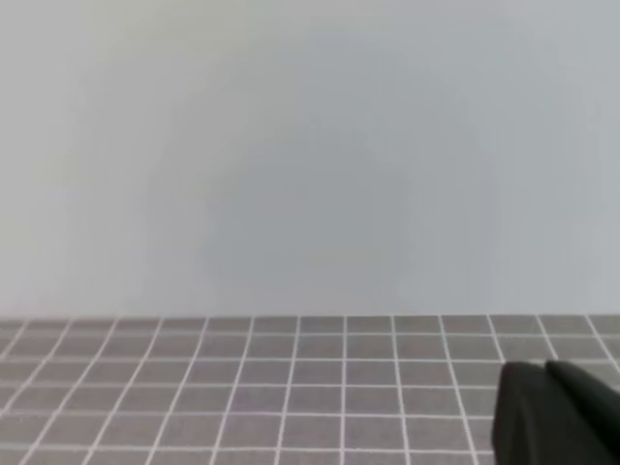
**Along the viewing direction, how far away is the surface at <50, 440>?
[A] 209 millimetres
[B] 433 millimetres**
B

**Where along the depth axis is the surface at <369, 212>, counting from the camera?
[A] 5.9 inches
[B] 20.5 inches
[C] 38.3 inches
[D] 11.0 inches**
B

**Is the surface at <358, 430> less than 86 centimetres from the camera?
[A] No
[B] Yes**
B

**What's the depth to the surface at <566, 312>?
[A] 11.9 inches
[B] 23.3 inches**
B

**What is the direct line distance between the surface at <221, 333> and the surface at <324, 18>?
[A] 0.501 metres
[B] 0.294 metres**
B

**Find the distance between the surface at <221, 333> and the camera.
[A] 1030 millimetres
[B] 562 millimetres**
B

